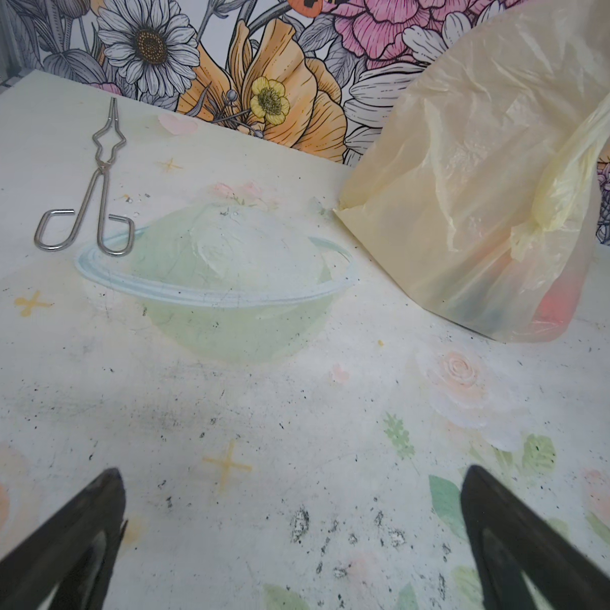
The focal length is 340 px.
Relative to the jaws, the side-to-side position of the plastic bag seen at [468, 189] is 6 in to the right.
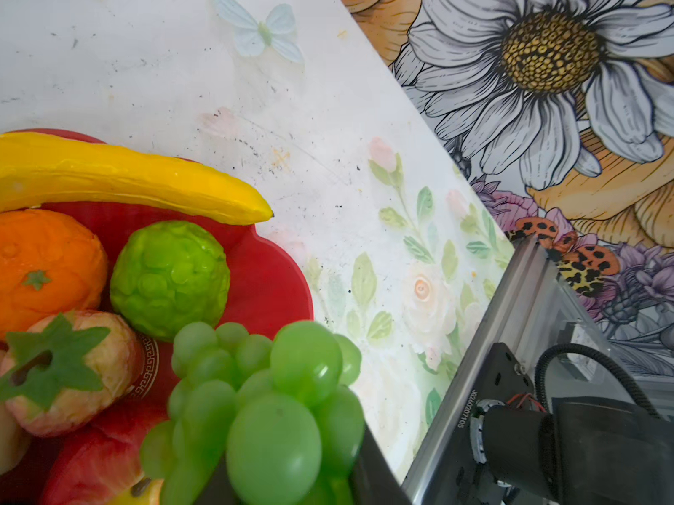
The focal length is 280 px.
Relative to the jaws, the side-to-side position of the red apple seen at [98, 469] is 3 in to the left.
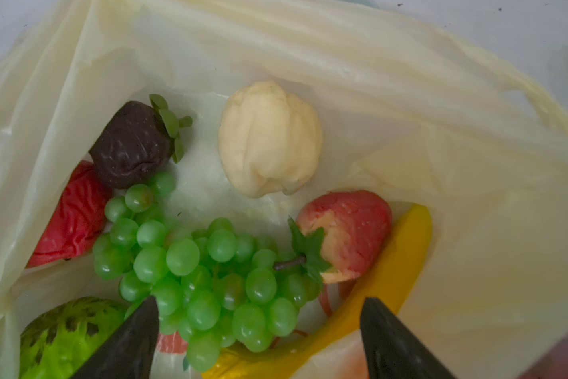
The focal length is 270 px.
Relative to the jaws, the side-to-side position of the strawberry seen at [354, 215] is 2 in to the right.
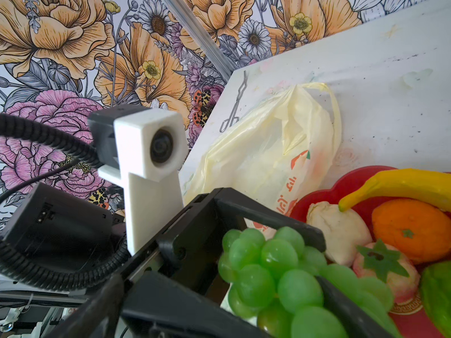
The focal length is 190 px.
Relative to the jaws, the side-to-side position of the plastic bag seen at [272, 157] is 5 in to the right.
